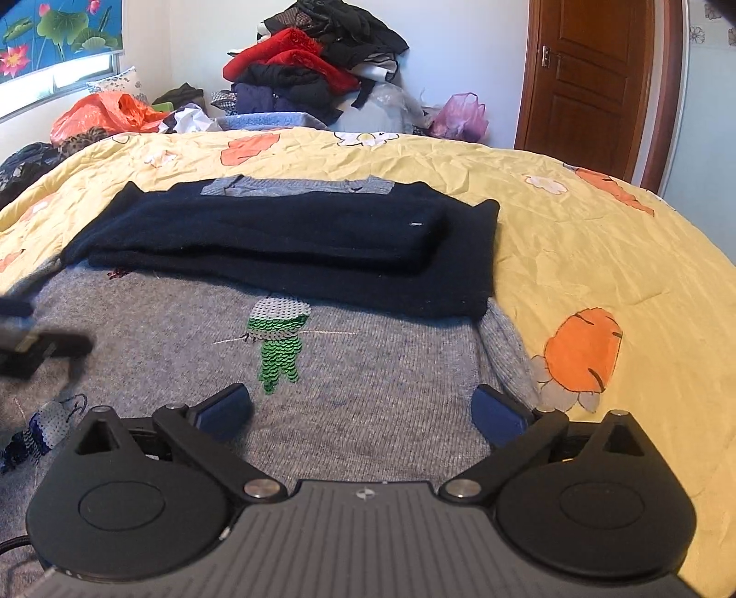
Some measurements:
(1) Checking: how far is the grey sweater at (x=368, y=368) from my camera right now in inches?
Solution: 6.2in
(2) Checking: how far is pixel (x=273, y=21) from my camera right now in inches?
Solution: 52.0in
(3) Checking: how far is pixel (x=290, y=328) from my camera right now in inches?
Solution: 7.0in
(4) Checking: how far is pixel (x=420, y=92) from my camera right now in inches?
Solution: 72.2in
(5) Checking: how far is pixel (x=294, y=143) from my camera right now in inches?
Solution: 19.1in
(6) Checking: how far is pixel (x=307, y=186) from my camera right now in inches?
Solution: 13.4in
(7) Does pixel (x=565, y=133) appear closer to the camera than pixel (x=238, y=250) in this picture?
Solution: nope
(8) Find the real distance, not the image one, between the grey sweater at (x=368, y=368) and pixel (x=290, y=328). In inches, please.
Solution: 1.9in
